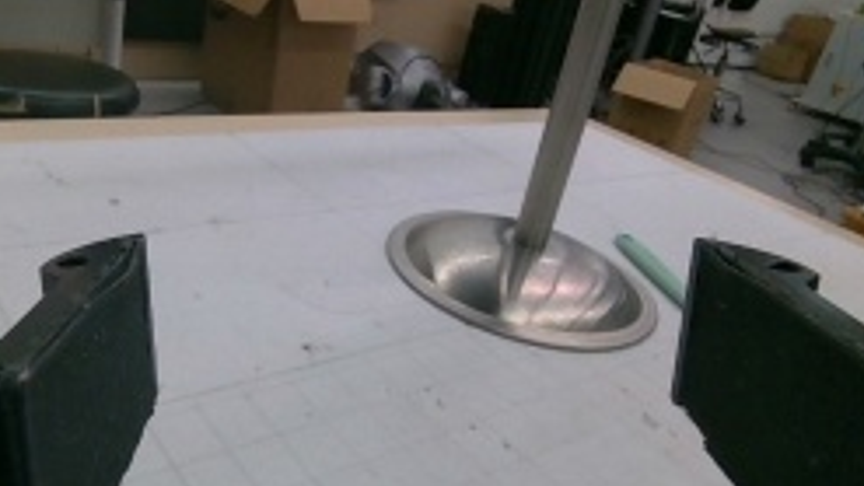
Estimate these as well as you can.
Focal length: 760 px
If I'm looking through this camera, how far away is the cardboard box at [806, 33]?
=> 4.058 m
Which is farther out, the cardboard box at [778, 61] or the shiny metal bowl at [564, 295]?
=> the cardboard box
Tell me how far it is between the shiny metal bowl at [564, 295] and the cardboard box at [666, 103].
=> 2.763 m
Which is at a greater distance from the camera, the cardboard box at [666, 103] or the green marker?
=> the cardboard box
